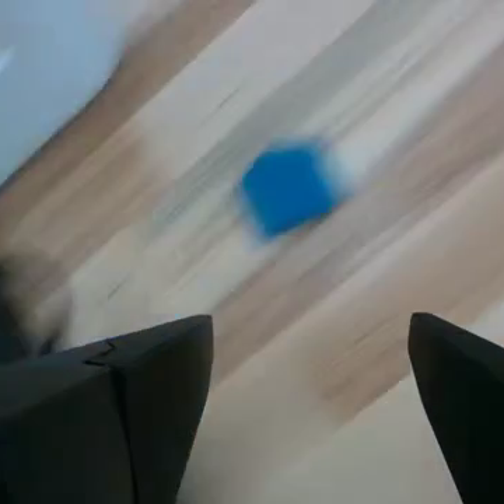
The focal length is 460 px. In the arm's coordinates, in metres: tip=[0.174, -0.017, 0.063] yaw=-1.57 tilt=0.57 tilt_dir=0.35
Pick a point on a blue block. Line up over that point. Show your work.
Blue block: at (287, 186)
Spot straight below the gripper: (336, 337)
Error right in the image ≈ -0.019 m
Error up in the image ≈ 0.065 m
Image right, in the arm's axes = (cos(yaw), sin(yaw)) = (cos(-1.57), sin(-1.57)) = (0.001, -1.000)
Image up, in the arm's axes = (-sin(yaw), cos(yaw)) = (1.000, 0.001)
Move = error right * image right + error up * image up = -0.019 * (0.001, -1.000) + 0.065 * (1.000, 0.001) = (0.065, 0.019) m
Target = tip + move = (0.174, -0.017) + (0.065, 0.019) = (0.239, 0.002) m
Distance to move = sqrt(0.065^2 + 0.019^2) = 0.068 m
Lined up already (within 0.02 m)? 0.068 >= 0.02, so no
